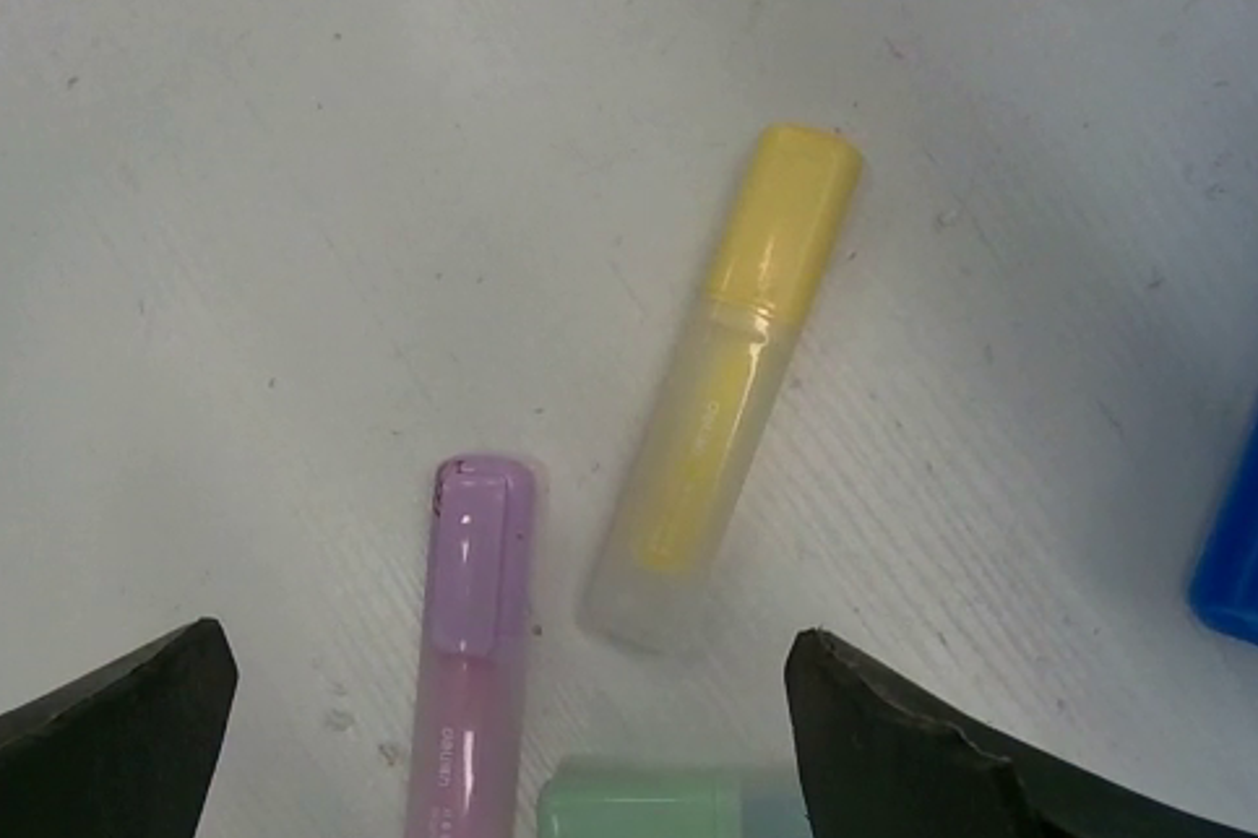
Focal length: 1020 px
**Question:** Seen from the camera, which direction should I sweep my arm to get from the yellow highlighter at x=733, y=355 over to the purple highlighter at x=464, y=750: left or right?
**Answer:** left

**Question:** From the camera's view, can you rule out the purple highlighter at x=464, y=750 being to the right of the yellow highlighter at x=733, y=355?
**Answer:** yes

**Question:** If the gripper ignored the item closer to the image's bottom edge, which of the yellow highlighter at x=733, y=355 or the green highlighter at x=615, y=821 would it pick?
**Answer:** the yellow highlighter

